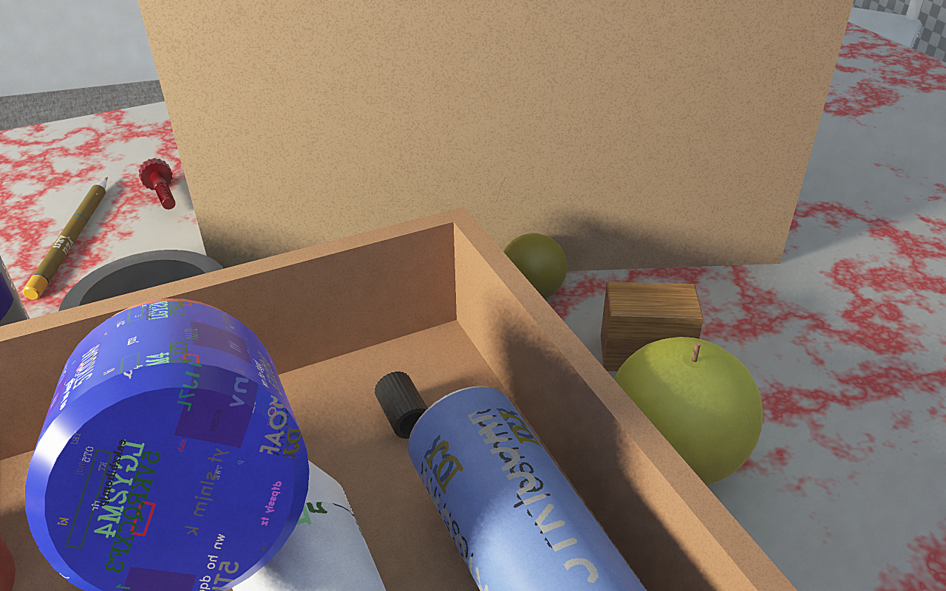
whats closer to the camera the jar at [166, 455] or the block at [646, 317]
the jar
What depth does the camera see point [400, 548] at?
0.365 metres
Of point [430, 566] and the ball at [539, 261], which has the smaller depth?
point [430, 566]
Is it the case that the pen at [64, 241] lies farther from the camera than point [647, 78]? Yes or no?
yes
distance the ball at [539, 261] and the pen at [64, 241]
0.332 metres
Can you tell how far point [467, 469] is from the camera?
0.323 metres
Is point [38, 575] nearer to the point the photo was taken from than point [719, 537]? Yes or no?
no
